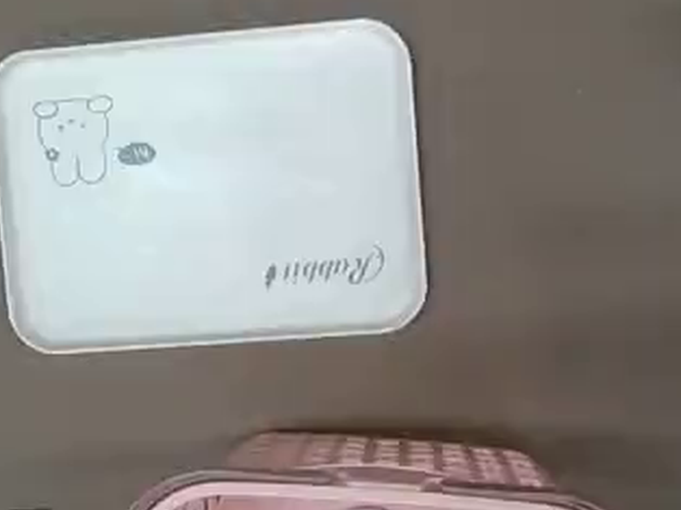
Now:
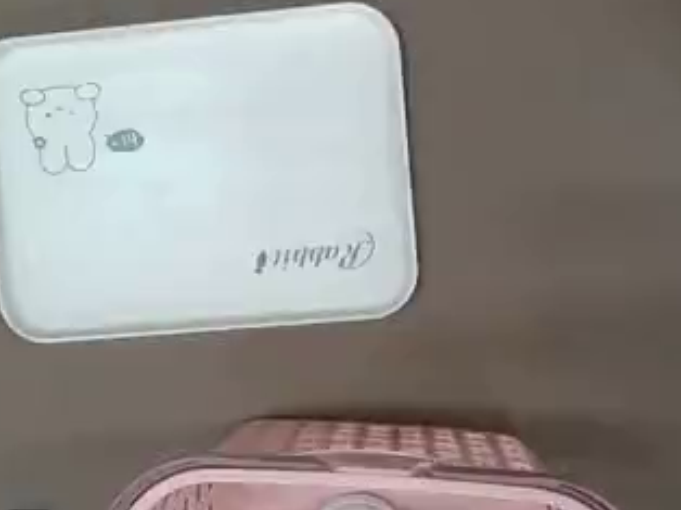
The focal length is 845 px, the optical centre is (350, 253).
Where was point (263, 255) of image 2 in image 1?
[273, 268]
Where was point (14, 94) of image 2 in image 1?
[27, 106]
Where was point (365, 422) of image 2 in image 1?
[374, 436]
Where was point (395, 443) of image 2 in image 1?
[404, 458]
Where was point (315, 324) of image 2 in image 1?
[324, 338]
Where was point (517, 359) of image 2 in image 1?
[525, 374]
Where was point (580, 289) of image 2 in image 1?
[588, 306]
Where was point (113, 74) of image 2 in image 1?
[126, 88]
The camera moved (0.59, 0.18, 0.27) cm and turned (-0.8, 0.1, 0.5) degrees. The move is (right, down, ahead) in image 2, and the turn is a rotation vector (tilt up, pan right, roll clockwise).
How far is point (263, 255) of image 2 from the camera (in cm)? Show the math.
Match in image 1: (273, 268)
Lens distortion: small
Without the rotation = (273, 268) rotated by (0.8, -0.1, -0.5) degrees = (272, 257)
Shift in x = 272 - 263 = 9 px, too small to triangulate
Depth ≈ 61.1 cm
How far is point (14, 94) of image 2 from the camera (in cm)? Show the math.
Match in image 1: (27, 106)
Lens distortion: small
Without the rotation = (27, 106) rotated by (0.8, -0.1, -0.5) degrees = (23, 97)
Shift in x = 23 - 14 = 9 px, too small to triangulate
Depth ≈ 61.4 cm
